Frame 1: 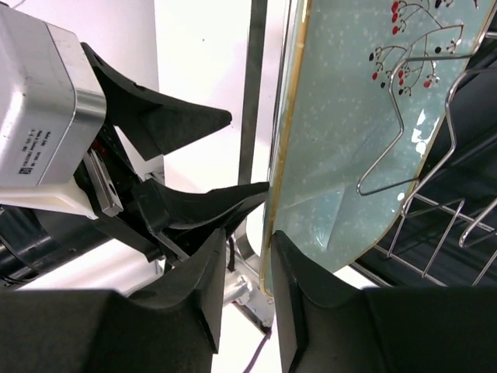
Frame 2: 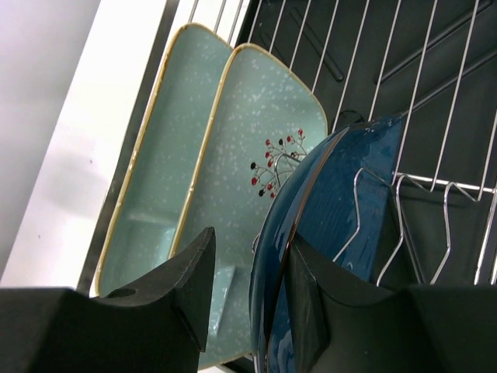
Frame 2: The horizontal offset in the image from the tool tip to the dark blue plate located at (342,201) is 6.1 cm right.
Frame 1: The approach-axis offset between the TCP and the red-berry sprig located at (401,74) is 7.4 cm.
